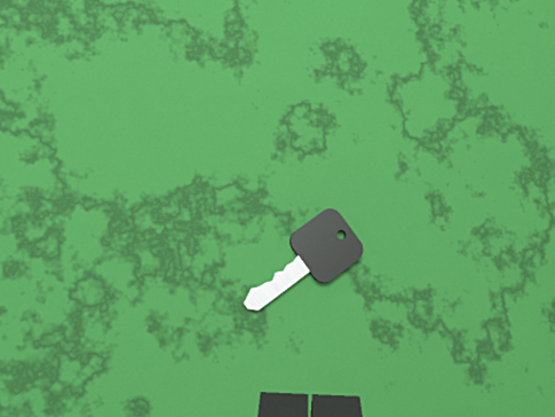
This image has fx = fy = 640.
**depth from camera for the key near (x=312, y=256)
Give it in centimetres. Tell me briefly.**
Approximately 26.9cm.

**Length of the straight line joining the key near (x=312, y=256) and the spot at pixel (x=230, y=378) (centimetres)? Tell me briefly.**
Around 6.0cm.

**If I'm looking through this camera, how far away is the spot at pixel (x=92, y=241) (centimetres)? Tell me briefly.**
About 26.0cm from the camera.

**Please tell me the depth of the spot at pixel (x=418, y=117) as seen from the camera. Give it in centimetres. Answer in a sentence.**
Its depth is about 29.1cm.

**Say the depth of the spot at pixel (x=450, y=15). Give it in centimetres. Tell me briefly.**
Roughly 30.3cm.

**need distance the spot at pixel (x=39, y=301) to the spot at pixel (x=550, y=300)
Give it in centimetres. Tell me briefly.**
approx 21.8cm

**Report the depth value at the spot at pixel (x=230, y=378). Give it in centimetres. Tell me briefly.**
Close to 25.8cm.

